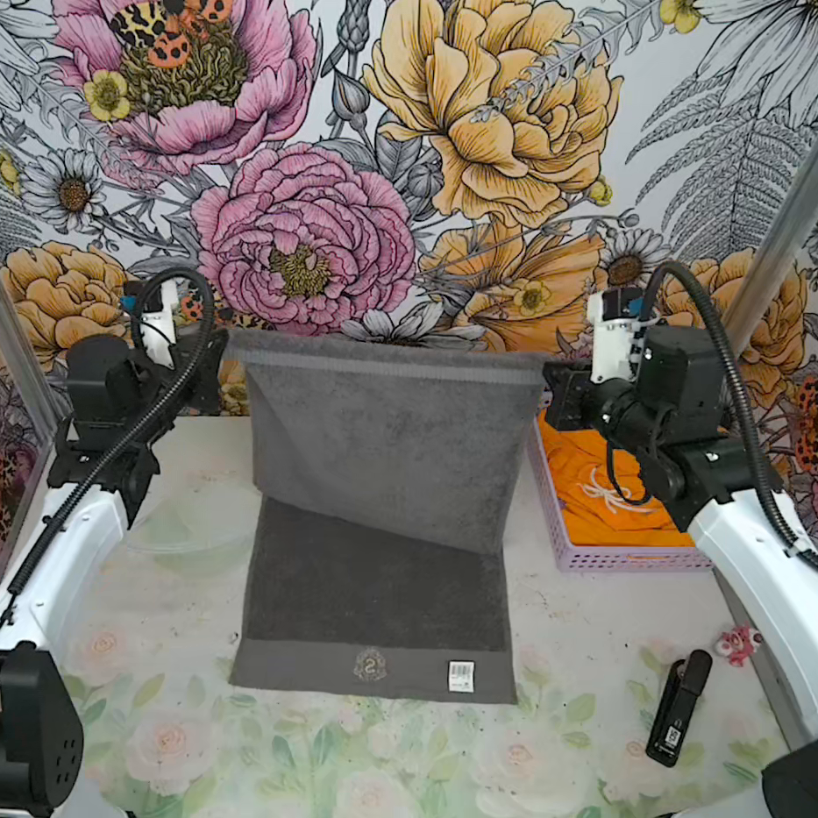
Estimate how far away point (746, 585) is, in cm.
50.8
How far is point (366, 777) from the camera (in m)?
0.84
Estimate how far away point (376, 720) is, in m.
0.88
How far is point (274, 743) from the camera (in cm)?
86.8
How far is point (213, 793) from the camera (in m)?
0.83
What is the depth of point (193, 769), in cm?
85.0
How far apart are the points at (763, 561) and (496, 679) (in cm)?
49.1
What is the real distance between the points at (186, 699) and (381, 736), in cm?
26.8
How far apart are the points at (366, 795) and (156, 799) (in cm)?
25.9
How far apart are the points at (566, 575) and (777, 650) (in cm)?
54.5
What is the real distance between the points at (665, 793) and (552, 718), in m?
0.15
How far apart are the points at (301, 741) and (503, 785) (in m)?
0.26
